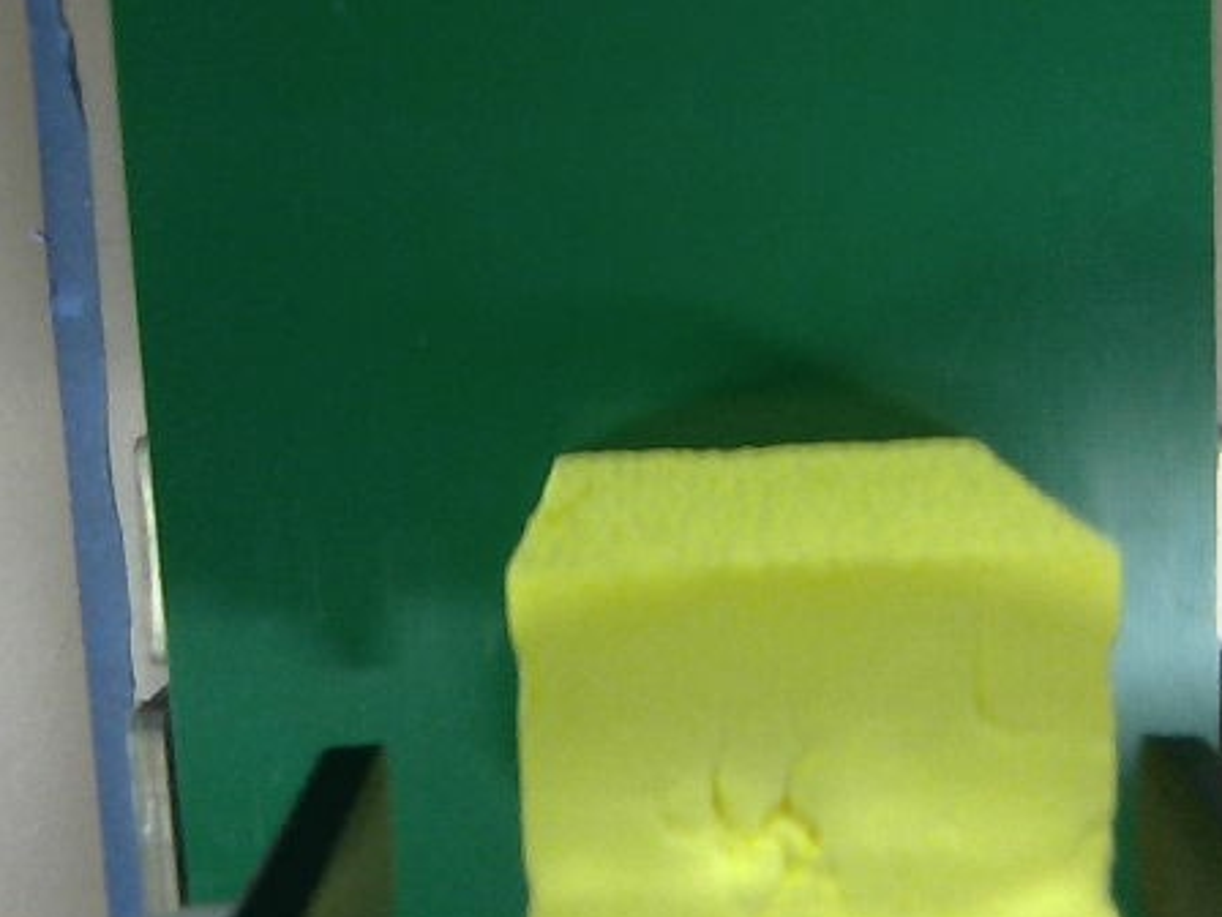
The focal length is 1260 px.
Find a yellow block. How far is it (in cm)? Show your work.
Position in the image: (811, 730)
Opposite edges: (518, 714), (1113, 705)
Size in pixels = √((1113 - 518)² + (714 - 705)²) = 595 px
True size ≈ 6.3 cm
Distance = focal length × true size / size in pixels = 1260 × 6.3 / 595 = 13.3 cm
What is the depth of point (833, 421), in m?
0.175
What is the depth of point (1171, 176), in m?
0.170
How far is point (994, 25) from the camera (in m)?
0.169
